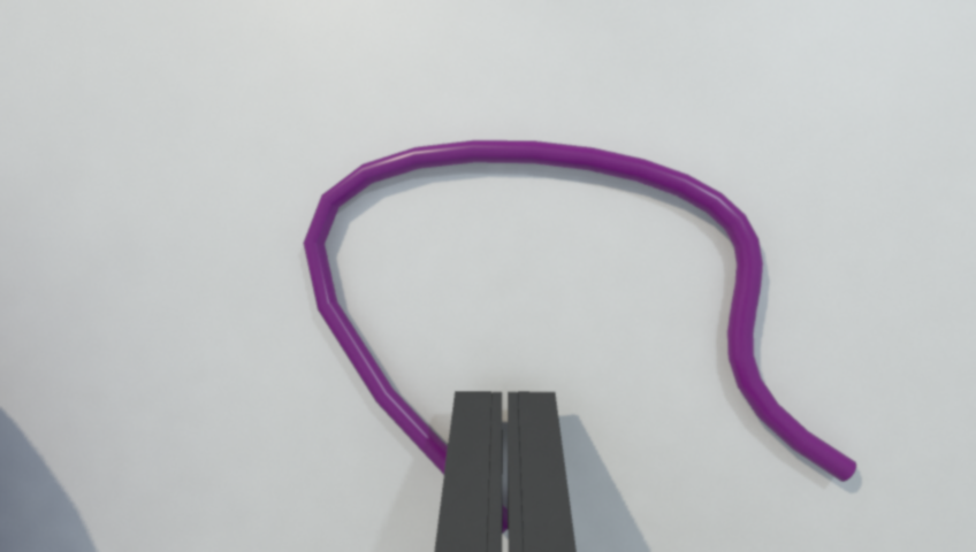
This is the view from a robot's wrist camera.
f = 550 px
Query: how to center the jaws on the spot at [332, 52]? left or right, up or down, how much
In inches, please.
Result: 1.5 inches left, 2.5 inches up.
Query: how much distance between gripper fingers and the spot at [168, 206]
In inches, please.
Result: 3.6 inches.
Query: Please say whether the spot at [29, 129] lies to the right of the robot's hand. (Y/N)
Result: N.
